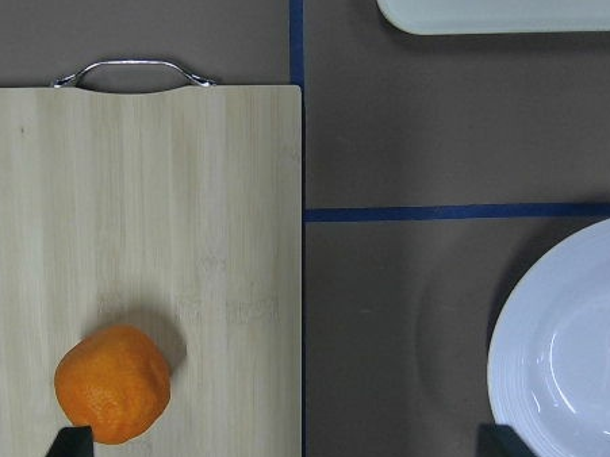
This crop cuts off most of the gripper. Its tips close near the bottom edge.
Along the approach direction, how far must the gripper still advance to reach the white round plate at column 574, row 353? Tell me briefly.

29.6 centimeters.

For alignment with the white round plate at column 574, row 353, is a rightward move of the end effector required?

yes

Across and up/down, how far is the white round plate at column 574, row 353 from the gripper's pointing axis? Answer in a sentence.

The gripper should go 24.2 centimeters right and 7.6 centimeters down.

